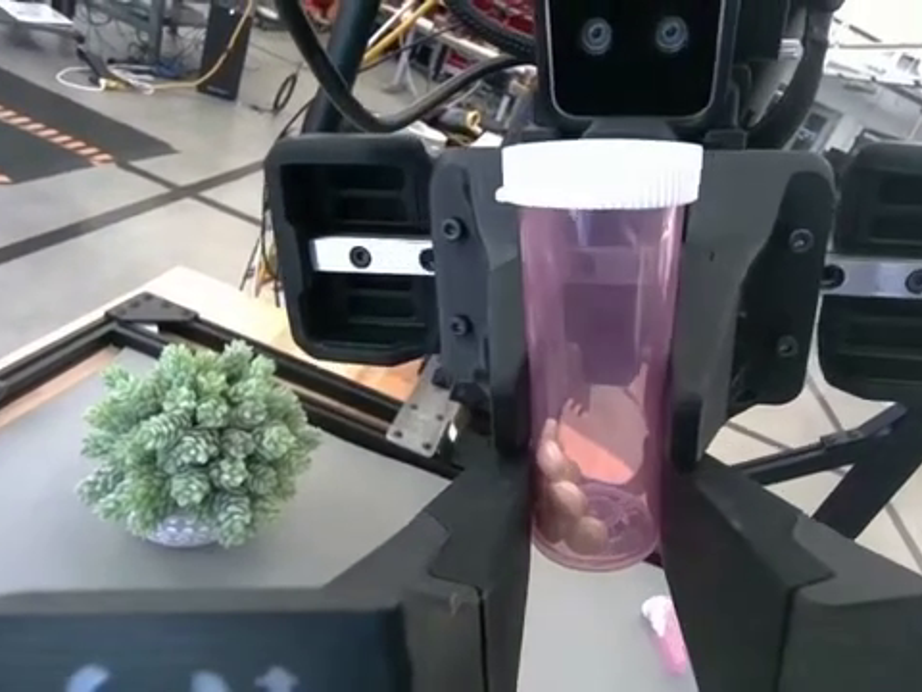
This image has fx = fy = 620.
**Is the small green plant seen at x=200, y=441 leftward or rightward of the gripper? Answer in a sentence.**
Relative to the gripper, the small green plant seen at x=200, y=441 is on the left.

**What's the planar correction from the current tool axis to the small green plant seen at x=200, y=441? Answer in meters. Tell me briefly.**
It's 0.219 meters to the left and 0.127 meters down.

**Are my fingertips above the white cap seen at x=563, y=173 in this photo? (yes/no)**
No.

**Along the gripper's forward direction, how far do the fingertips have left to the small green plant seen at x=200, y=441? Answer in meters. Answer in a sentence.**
Along where the gripper points, the separation between its tips and the small green plant seen at x=200, y=441 is 0.243 meters.

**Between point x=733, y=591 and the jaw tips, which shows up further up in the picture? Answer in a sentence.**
The jaw tips are further up in the picture.

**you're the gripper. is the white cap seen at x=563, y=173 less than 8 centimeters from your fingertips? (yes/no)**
yes

